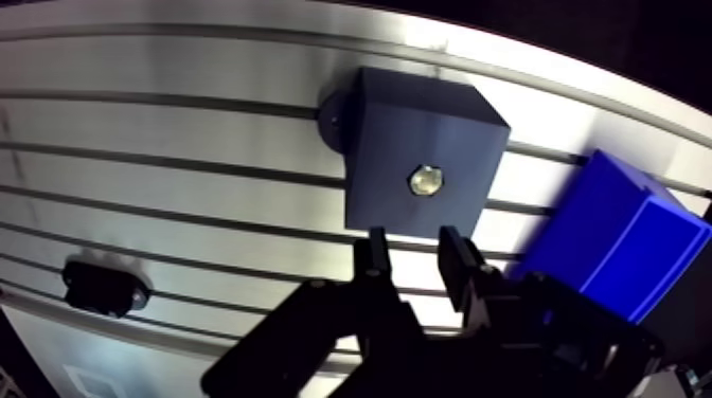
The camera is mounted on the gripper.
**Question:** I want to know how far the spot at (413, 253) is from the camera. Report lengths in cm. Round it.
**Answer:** ~33 cm.

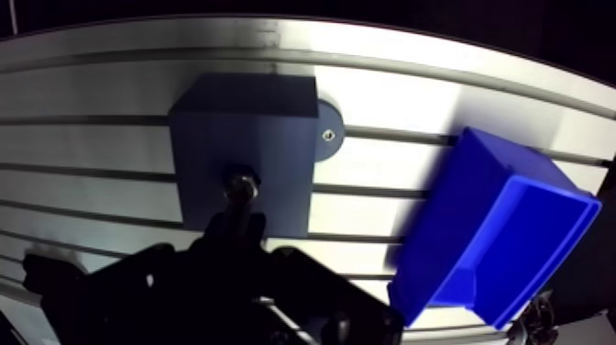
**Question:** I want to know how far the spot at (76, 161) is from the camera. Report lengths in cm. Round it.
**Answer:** ~26 cm.

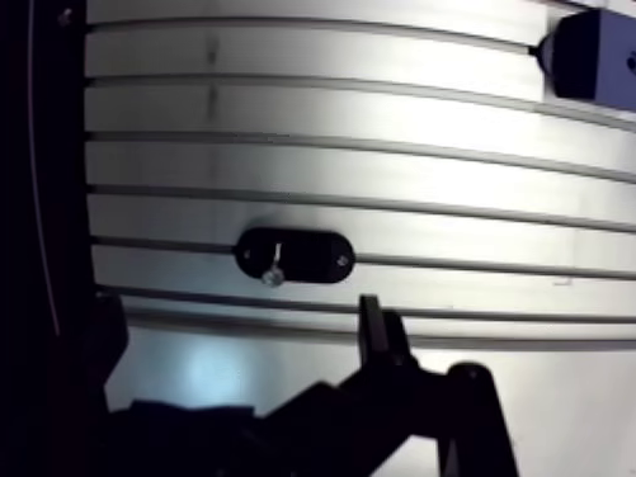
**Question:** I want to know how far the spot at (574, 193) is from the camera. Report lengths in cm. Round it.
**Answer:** ~40 cm.

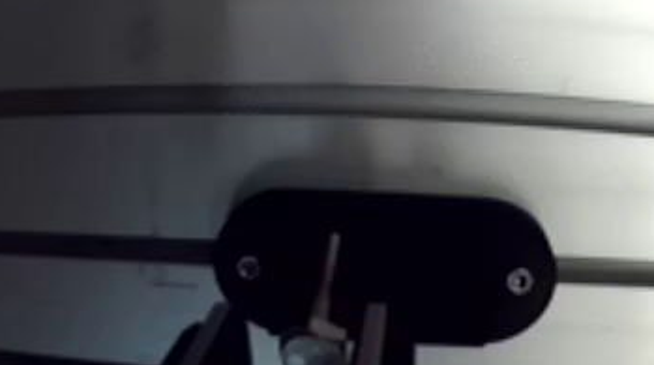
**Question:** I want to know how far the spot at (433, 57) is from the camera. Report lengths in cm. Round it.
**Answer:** ~20 cm.

